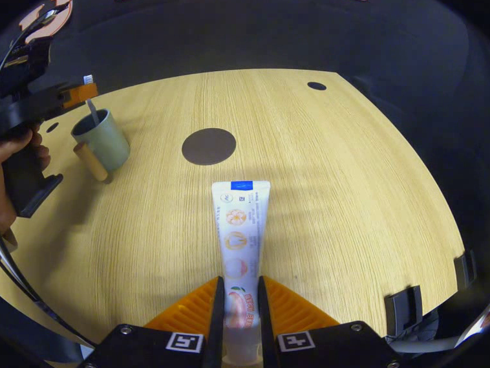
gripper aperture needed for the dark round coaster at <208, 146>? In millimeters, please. 92 millimeters.
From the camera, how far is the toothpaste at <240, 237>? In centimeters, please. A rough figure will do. 12 centimeters.
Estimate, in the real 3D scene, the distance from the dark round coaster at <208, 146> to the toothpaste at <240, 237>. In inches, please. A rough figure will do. 10 inches.
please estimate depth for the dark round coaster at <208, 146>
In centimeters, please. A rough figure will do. 34 centimeters.
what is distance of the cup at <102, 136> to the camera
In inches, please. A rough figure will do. 11 inches.
